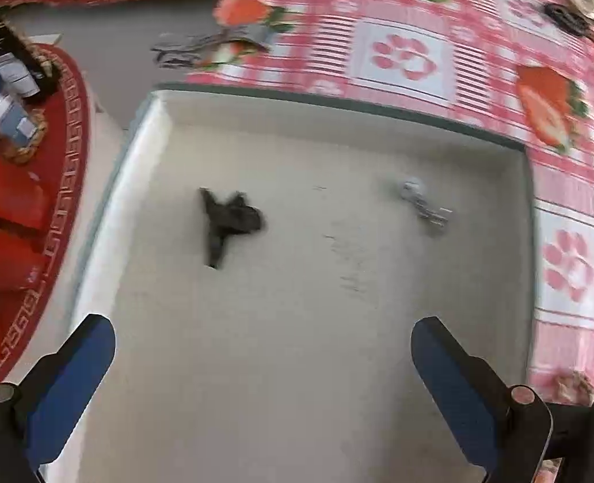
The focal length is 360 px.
**Question:** the spot at (332, 189) further than 3 inches from cam
True or false?
**Answer:** true

**Question:** How far into the scene is the shiny metal clip at (424, 205), counting from the camera (inches)? Digits only.
**Answer:** 7.1

**Question:** Depth to the spot at (282, 311), please. In inches, please. Digits only.
**Answer:** 6.5

**Question:** the spot at (444, 398) vs the matt white tray at (315, 368), which is further away
**Answer:** matt white tray at (315, 368)

**Question:** How far does the camera sit from the spot at (143, 152) (inches)? Digits only.
**Answer:** 6.8

**Question:** Given 2.8 inches, is the spot at (341, 311) nearer the camera than that? True or false?
**Answer:** false

**Question:** Ranking the spot at (494, 87) and the spot at (159, 237) by distance from the camera, which comes out farther?
**Answer:** spot at (494, 87)

**Question:** Measure the spot at (159, 237) to the spot at (444, 398), straight line. In inches, please. Digits only.
**Answer:** 6.0

